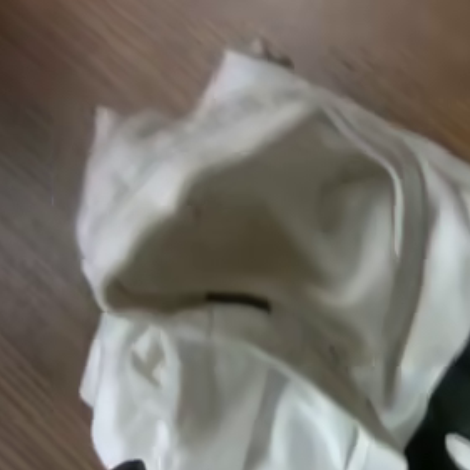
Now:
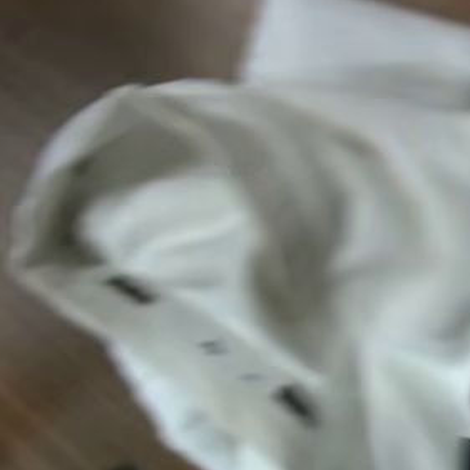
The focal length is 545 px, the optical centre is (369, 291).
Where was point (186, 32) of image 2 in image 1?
[62, 81]
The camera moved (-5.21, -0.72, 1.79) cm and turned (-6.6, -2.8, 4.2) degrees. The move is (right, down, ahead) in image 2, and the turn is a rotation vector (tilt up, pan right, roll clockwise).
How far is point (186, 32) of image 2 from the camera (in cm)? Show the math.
Same point in image 1: (62, 81)
Lens distortion: small
Without the rotation = (62, 81) rotated by (6.6, 2.8, -4.2) degrees = (65, 35)
Parallax in x = 65 − 186 = -121 px
Pixels from centre = 65 − 369 = -304 px
Depth = (focal length × move right − pixels from centre × move ahead) ÷ parallax = (545 × (-5.21) − (-304) × 1.79) ÷ (-121) = (-2839.45 − (-544.16)) ÷ (-121) = -2295.29 ÷ (-121) = 19.0 cm
